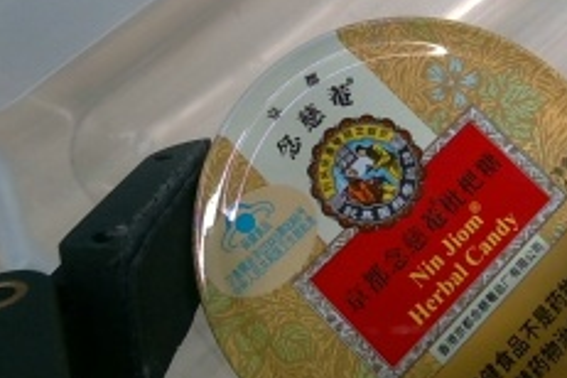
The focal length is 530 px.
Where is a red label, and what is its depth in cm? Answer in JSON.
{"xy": [396, 281], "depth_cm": 7.8}
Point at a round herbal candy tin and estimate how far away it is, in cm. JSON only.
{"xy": [418, 234], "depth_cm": 8.0}
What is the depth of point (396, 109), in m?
0.08
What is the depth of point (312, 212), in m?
0.08
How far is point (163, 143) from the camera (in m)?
0.22
